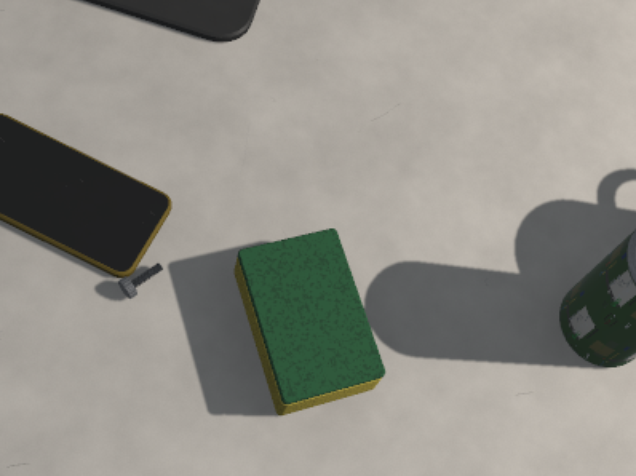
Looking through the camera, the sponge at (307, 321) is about 66.0 cm away.
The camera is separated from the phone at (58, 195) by 69.7 cm.
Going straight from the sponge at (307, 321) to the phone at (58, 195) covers 19.2 cm.
